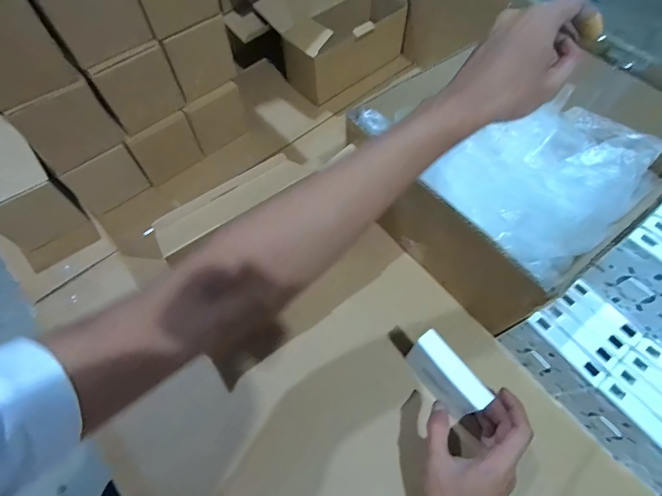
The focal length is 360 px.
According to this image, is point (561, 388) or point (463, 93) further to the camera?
point (561, 388)

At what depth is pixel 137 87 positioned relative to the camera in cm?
45.1

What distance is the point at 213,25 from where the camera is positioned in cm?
47.7

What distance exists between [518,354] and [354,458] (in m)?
0.23

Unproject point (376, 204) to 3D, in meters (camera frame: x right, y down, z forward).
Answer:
(0.037, -0.035, 0.290)

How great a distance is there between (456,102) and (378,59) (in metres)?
0.48

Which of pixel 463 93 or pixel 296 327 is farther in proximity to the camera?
pixel 296 327

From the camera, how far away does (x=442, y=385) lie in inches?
15.46

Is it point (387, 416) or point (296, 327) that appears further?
point (296, 327)

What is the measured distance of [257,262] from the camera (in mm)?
260

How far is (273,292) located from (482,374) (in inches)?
12.05

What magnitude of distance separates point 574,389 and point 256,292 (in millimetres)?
354

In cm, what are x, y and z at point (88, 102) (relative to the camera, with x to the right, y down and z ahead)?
(-28.2, -16.9, 41.7)

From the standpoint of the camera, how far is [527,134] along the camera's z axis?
0.53 meters

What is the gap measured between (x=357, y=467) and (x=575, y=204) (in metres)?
0.42

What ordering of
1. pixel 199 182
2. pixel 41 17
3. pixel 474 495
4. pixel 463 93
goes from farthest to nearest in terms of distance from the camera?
pixel 199 182 → pixel 41 17 → pixel 474 495 → pixel 463 93

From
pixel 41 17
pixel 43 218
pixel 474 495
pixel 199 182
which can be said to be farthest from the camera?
pixel 199 182

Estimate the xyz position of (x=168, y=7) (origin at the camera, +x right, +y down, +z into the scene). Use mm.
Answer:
(-189, -281, 418)

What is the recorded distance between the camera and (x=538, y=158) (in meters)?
0.51

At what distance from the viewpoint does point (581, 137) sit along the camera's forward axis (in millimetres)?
506

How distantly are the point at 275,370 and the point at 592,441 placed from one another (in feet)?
1.20

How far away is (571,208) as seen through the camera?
0.46m

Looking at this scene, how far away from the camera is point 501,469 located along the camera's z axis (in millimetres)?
327
